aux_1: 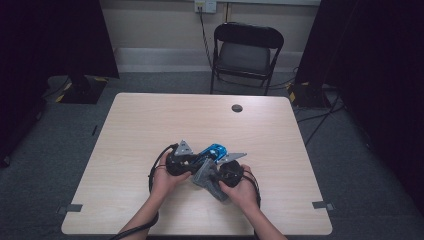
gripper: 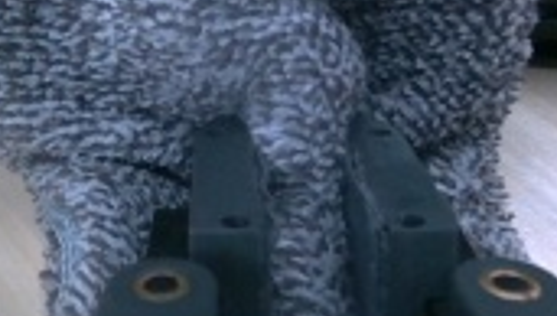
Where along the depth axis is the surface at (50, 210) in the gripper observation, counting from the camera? 8.6 centimetres
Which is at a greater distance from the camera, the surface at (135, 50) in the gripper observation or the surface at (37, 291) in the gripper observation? the surface at (37, 291) in the gripper observation
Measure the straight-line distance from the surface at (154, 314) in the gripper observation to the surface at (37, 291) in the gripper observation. 6.9 centimetres
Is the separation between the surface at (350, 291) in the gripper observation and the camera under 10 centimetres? yes
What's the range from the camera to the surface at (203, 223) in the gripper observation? 7.0 centimetres
